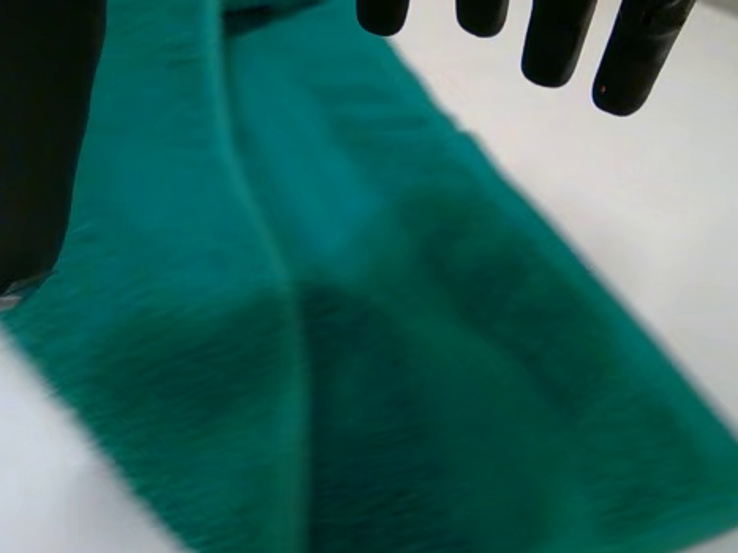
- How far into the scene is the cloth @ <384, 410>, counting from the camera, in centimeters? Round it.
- 19cm.
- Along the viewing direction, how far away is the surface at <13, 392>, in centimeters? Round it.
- 17cm.
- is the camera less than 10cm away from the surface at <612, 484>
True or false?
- False.
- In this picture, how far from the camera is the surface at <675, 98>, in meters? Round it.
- 0.39m.
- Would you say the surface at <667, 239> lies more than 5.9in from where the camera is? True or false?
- True.
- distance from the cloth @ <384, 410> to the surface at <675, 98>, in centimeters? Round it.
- 31cm.
